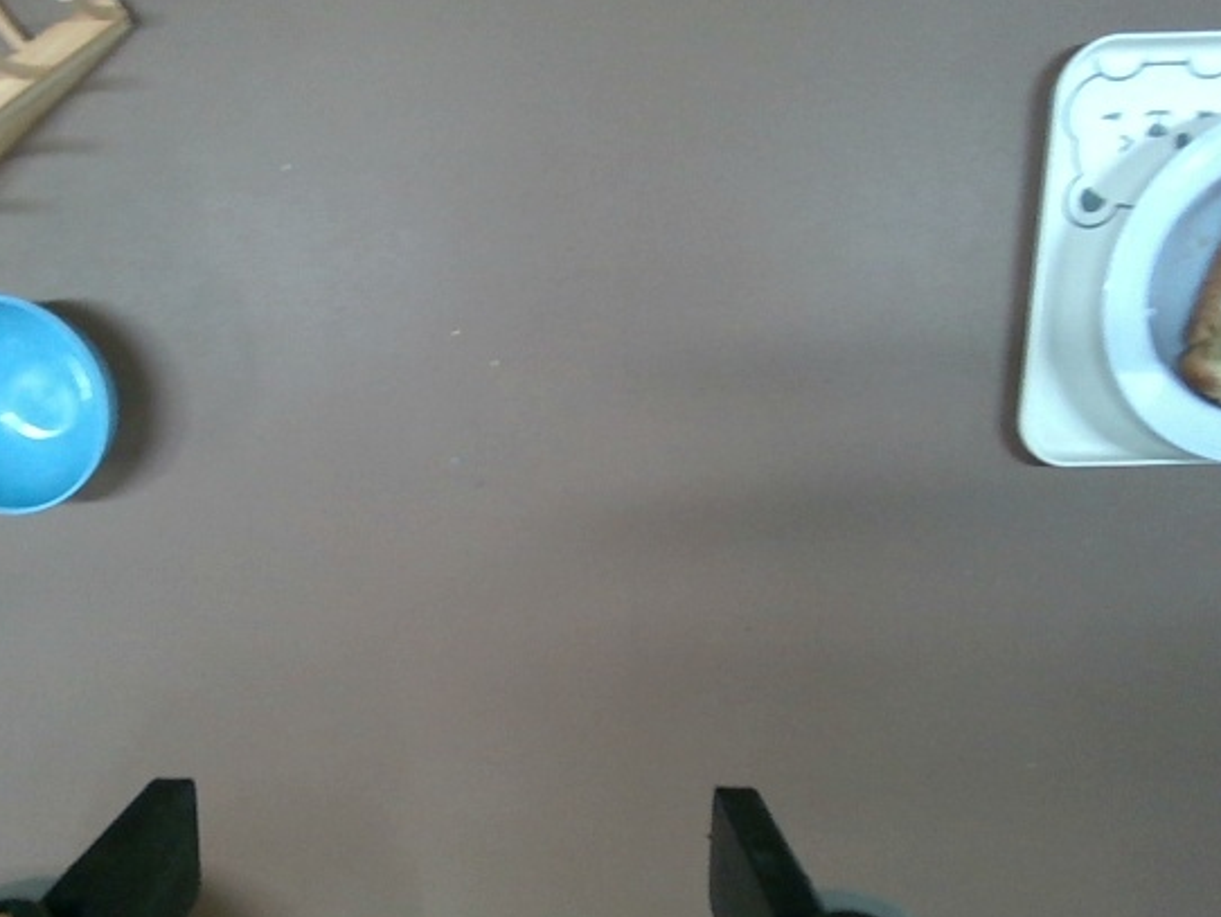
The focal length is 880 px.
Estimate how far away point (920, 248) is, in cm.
56.6
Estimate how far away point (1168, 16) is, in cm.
53.6
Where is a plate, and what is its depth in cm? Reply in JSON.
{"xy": [1172, 235], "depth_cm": 54.7}
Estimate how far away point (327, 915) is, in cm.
66.9
